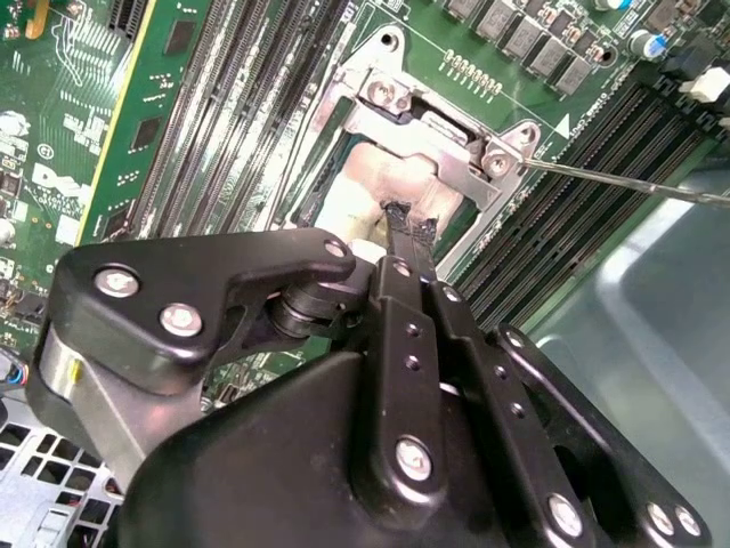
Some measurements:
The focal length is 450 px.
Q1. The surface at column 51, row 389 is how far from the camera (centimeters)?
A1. About 7.5 centimeters

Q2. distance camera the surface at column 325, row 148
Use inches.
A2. About 6.0 inches

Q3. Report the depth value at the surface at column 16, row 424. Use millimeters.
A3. About 236 millimeters

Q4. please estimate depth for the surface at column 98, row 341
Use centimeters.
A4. About 6.6 centimeters

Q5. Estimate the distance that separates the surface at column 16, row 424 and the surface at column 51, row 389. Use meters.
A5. About 0.215 meters

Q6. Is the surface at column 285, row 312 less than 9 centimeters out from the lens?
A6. No

